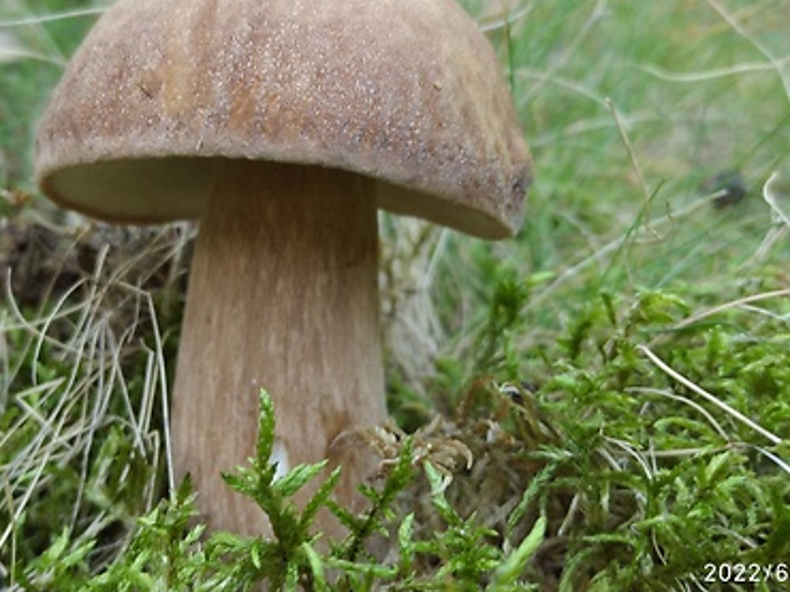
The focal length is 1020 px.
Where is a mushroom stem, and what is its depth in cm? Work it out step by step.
Position in the image: (278, 332)
Edge pixels: (244, 533), (304, 169)
Span in the image = sqrt((304 - 244)^2 + (533 - 169)^2) = 369 px
Physical span: about 7.5 cm
Depth = focal length * physical span / span in the image = 1020 * 7.5 / 369 = 20.7 cm
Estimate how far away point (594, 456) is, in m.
0.200
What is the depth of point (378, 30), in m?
0.179
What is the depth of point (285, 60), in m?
0.174
